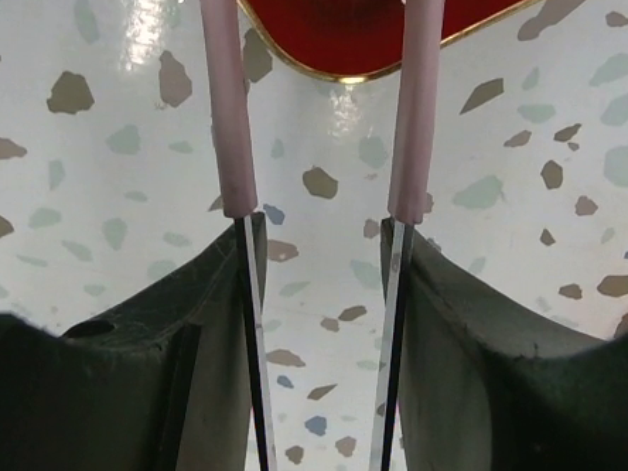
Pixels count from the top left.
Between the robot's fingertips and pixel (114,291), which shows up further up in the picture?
the robot's fingertips

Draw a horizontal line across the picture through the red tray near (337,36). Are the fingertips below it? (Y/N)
Y

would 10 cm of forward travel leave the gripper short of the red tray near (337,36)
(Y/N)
N

